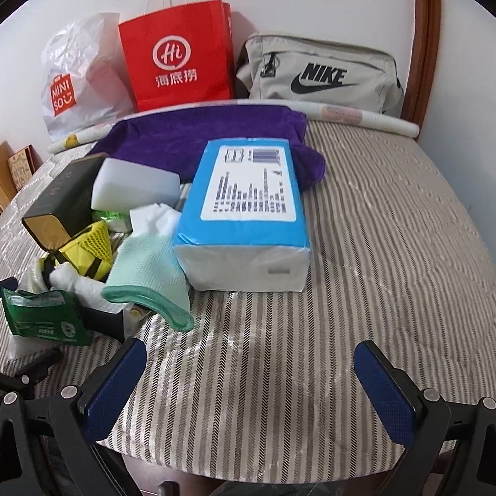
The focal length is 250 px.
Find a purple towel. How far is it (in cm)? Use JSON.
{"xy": [169, 140], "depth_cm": 36.3}
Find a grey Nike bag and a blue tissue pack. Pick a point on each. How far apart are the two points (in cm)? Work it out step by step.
Grey Nike bag: at (288, 67), depth ≈ 35.6 cm
Blue tissue pack: at (242, 232), depth ≈ 15.4 cm
Offset across the image ≈ 38.7 cm
Depth offset = 35.6 - 15.4 = 20.2 cm
Distance = √(offset across the image² + depth offset²) = √(38.7² + 20.2²) = 43.7 cm
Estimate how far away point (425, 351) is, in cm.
16.1
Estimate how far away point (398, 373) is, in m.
0.075
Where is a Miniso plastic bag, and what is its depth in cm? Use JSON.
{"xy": [85, 92], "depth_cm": 33.8}
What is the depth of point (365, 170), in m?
0.306
